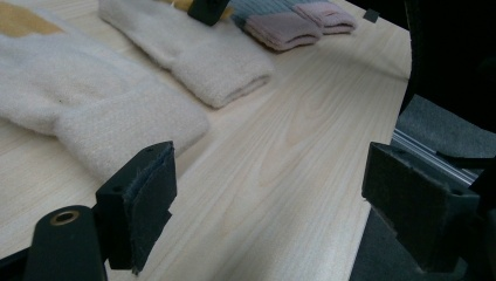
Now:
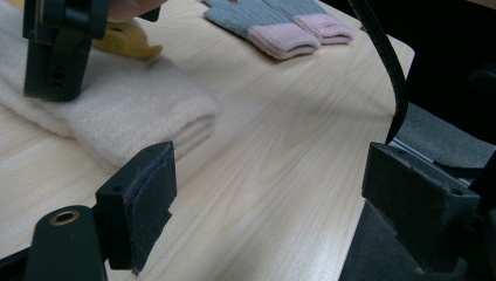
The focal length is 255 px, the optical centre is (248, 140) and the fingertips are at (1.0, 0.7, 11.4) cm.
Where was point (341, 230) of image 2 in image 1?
[347, 232]
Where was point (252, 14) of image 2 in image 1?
[249, 3]
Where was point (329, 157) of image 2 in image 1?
[333, 153]
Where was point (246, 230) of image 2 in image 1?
[246, 235]
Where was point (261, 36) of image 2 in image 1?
[260, 27]
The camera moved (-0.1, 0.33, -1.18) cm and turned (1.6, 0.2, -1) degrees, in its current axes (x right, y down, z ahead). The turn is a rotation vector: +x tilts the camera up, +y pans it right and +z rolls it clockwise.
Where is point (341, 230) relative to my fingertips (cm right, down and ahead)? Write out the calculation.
Same point in image 1: (347, 232)
Lens distortion: small
Corrected for the turn = (347, 232) rotated by (-1.6, -0.2, 1) degrees = (345, 242)
Parallax in y = 242 - 230 = 12 px
Pixels from centre = 242 - 140 = 102 px
Depth = (focal length · move down - pixels from centre · move ahead) / parallax = (255 · 0.33 - 102 · (-1.18)) / 12 = (84.15 - (-120.36)) / 12 = 204.51 / 12 = 17.0 cm
Right of the camera = (x - centre x) · depth / focal length = (341 - 248) · 17.0 / 255 = 6.2 cm
Down from the camera = (y - centre y) · depth / focal length = (230 - 140) · 17.0 / 255 = 6.0 cm
Offset = (right, down, depth) - fingertips = (6.2, 6.0, 17.0) - (1.0, 0.7, 11.4) = (5.2, 5.3, 5.6) cm
Between the fingers? no
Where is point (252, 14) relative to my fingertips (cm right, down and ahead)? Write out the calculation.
Same point in image 1: (249, 3)
Lens distortion: small
Corrected for the turn = (249, 3) rotated by (-1.6, -0.2, 1) degrees = (250, 12)
Parallax in x = 250 - 252 = -2 px, too small to triangulate
Depth by eye ≈ 31.5 cm
Right of the camera = (x - centre x) · depth / focal length = (252 - 248) · 31.5 / 255 = 0.5 cm
Down from the camera = (y - centre y) · depth / focal length = (14 - 140) · 31.5 / 255 = -15.6 cm
Offset = (right, down, depth) - fingertips = (0.5, -15.6, 31.5) - (1.0, 0.7, 11.4) = (-0.5, -16.3, 20.1) cm
Between the fingers? no
